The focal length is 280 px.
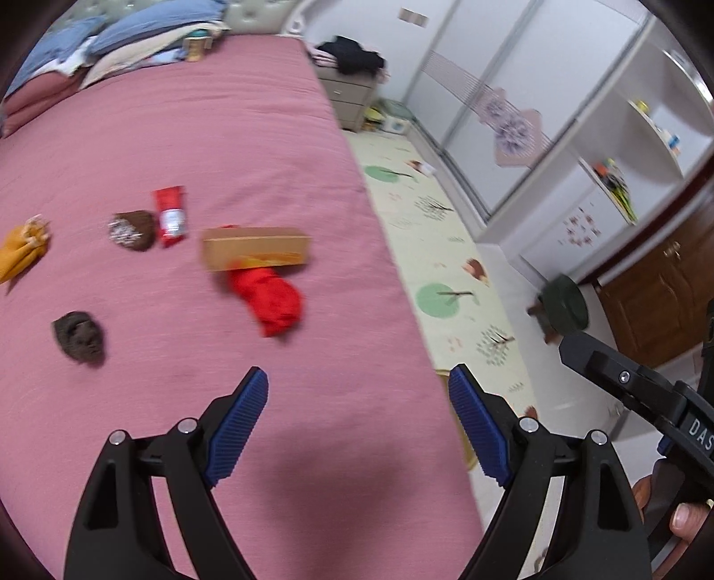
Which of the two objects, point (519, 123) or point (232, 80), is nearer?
point (232, 80)

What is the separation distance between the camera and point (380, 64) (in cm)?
105.2

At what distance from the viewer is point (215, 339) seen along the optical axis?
0.27 metres

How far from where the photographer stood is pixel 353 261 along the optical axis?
1.228ft

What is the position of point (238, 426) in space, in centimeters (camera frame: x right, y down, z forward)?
(-4.2, 4.5, 8.3)

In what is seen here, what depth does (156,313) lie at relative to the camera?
0.25m

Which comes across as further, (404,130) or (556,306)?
(404,130)

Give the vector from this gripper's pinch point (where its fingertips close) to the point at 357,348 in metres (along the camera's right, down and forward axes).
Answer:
(0.000, 0.023, 0.184)

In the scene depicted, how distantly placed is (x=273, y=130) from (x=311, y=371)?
0.47 metres

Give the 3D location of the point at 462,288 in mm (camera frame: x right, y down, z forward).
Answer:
(457, -43, 1145)

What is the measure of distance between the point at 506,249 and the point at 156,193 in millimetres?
1573

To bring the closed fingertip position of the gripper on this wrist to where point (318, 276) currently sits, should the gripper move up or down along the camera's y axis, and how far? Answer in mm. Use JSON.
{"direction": "up", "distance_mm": 62}

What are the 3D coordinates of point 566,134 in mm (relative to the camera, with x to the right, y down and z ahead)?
(868, -686, 738)

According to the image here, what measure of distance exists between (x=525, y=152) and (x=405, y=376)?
1.24 m

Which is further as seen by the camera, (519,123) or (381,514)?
(519,123)

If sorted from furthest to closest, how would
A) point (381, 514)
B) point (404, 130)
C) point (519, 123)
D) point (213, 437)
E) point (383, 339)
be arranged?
point (404, 130) > point (519, 123) > point (383, 339) > point (381, 514) > point (213, 437)

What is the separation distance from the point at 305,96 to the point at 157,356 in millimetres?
708

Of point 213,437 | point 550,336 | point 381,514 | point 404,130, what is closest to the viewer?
point 213,437

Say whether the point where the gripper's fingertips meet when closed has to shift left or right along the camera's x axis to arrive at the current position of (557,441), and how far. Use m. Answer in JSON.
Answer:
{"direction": "right", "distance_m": 0.064}

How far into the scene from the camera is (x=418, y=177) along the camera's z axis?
4.783 ft

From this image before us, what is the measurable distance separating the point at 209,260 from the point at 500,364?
1.13 meters

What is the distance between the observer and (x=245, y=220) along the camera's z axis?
34.5cm

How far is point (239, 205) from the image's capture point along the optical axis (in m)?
0.35

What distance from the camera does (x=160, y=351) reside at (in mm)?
236

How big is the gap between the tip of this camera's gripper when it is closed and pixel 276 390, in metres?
0.17

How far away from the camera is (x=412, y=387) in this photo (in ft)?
1.04

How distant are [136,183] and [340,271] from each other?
38.1cm
